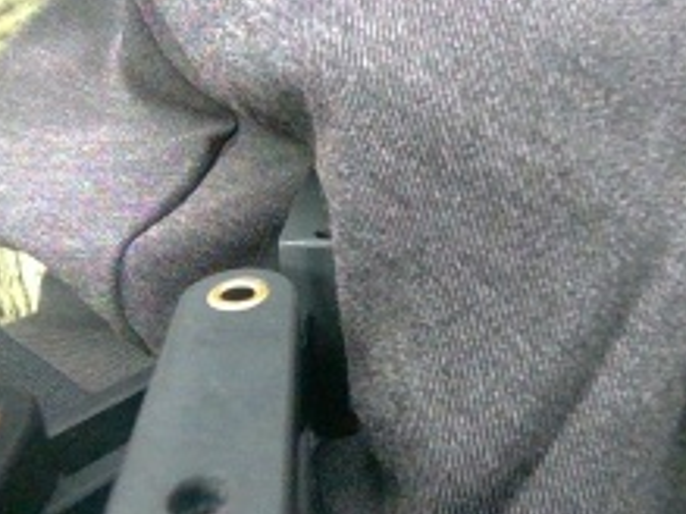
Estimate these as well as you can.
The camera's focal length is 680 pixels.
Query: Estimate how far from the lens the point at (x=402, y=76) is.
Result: about 0.068 meters
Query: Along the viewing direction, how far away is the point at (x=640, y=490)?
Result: about 0.070 meters
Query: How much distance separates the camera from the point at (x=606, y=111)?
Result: about 0.068 meters
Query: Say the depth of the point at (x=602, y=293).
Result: about 0.068 meters
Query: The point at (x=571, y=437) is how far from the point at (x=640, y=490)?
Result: about 0.010 meters
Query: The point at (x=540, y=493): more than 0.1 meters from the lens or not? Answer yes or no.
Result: no
